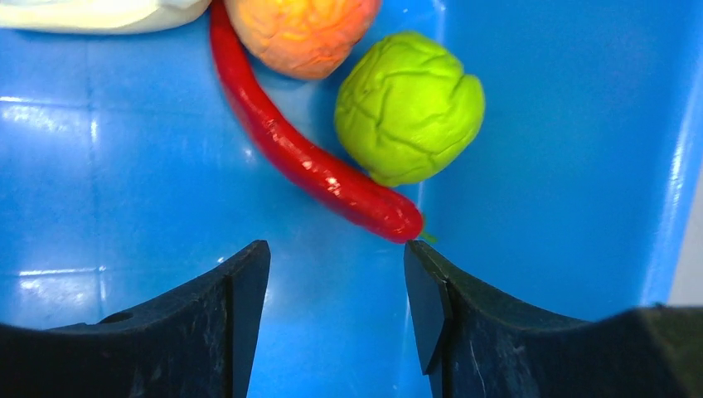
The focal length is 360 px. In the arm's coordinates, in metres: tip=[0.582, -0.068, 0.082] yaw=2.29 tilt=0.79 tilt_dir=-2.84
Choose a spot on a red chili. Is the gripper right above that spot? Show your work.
Red chili: at (367, 202)
Where the gripper would land: (301, 218)
Offset right in the image ~ 0.027 m
Offset up in the image ~ 0.012 m
Image right, in the arm's axes = (cos(yaw), sin(yaw)) = (cos(2.29), sin(2.29)) = (-0.659, 0.752)
Image up, in the arm's axes = (-sin(yaw), cos(yaw)) = (-0.752, -0.659)
Move = offset right * image right + offset up * image up = 0.027 * (-0.659, 0.752) + 0.012 * (-0.752, -0.659) = (-0.027, 0.012) m
Goal = tip + move = (0.582, -0.068) + (-0.027, 0.012) = (0.555, -0.056) m
Distance to move = sqrt((-0.027)**2 + 0.012**2) = 0.030 m
Lined up (within 0.02 m)? 0.030 >= 0.02, so no
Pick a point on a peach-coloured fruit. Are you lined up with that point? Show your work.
Peach-coloured fruit: at (298, 33)
Where the gripper would land: (301, 218)
Offset right in the image ~ -0.013 m
Offset up in the image ~ 0.083 m
Image right, in the arm's axes = (cos(yaw), sin(yaw)) = (cos(2.29), sin(2.29)) = (-0.659, 0.752)
Image up, in the arm's axes = (-sin(yaw), cos(yaw)) = (-0.752, -0.659)
Move = offset right * image right + offset up * image up = -0.013 * (-0.659, 0.752) + 0.083 * (-0.752, -0.659) = (-0.054, -0.064) m
Goal = tip + move = (0.582, -0.068) + (-0.054, -0.064) = (0.528, -0.132) m
Distance to move = sqrt((-0.054)**2 + (-0.064)**2) = 0.084 m
Lined up (within 0.02 m)? 0.084 >= 0.02, so no
